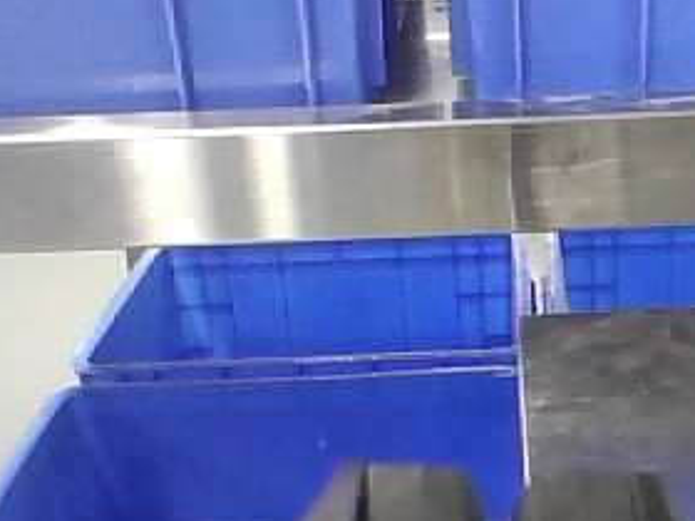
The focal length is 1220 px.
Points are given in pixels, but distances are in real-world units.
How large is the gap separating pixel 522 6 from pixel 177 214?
0.695ft

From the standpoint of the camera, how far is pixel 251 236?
0.612 meters

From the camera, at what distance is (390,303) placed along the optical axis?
1400mm

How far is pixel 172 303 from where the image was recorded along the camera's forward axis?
141.8cm

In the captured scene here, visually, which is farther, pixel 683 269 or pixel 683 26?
pixel 683 269

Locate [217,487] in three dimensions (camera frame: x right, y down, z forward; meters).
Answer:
(-0.117, 0.205, 1.116)

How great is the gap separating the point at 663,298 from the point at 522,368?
2.765ft

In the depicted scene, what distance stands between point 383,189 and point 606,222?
111 mm

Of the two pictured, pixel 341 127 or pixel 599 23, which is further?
pixel 599 23

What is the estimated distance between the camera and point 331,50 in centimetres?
63.4

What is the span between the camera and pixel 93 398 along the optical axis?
3.591ft

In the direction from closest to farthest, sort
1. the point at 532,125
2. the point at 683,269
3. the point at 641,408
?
the point at 641,408 < the point at 532,125 < the point at 683,269

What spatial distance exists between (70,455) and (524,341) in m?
0.586

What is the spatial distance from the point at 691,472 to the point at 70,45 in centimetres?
37.4

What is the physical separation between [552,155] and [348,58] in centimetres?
12.3

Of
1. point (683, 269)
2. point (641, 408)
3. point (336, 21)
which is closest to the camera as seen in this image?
point (641, 408)

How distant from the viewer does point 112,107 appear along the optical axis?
649 millimetres

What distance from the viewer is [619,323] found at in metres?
0.598

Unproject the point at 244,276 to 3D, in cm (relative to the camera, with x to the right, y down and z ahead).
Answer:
(-11.6, 1.9, 140.3)

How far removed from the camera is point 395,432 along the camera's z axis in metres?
1.087

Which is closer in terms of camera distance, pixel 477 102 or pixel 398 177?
pixel 398 177

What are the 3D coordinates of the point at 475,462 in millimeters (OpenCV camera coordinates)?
(116, 184, 1103)

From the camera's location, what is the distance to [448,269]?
1.381 m
